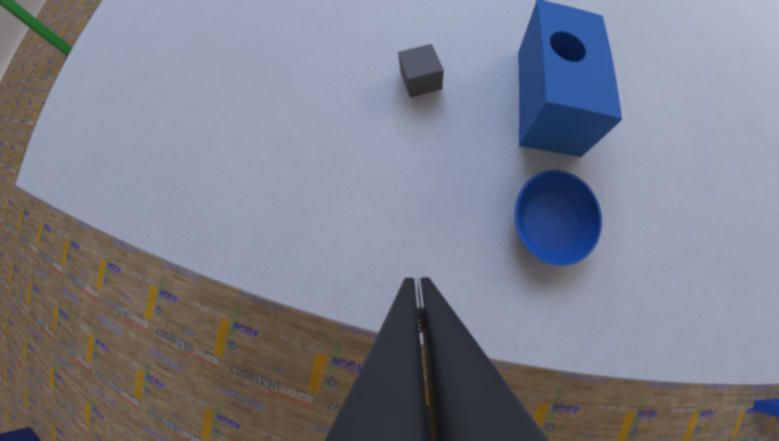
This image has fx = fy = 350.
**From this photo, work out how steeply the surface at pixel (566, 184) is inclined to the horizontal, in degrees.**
61

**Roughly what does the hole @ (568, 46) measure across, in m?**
0.026

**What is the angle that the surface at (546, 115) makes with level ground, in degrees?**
90

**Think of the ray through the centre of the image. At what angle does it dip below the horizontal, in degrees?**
78

